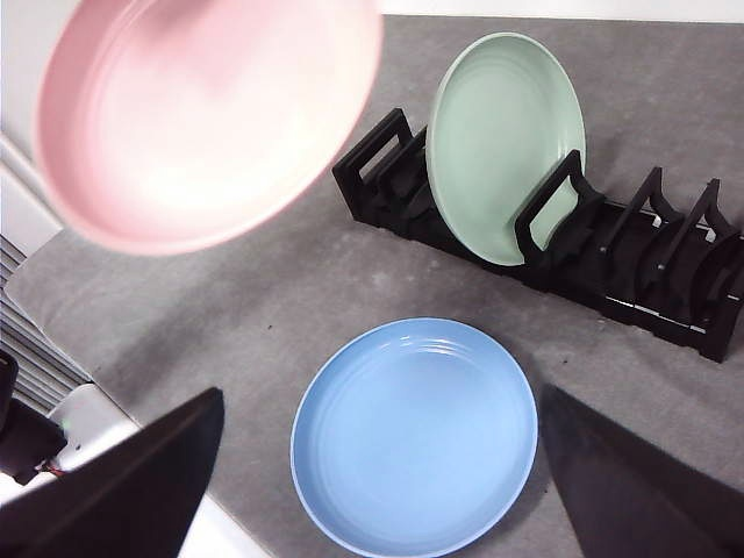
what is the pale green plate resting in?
it's standing in the black rack.
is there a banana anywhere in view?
no, there isn't one
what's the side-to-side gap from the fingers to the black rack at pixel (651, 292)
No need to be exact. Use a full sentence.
Measured sideways from the fingers, the position of the black rack at pixel (651, 292) is 0.22 m right.
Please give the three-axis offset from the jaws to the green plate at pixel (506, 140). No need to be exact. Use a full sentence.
Relative to the jaws and in their own frame, the green plate at pixel (506, 140) is 0.11 m right, 0.02 m up and 0.39 m forward.
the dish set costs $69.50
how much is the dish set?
the dish set is $69.50.
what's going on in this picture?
a gripper's view of a grey surface with a blue plate lying on it, a pale green plate standing in a black rack, and a pink plate up close to the camera.
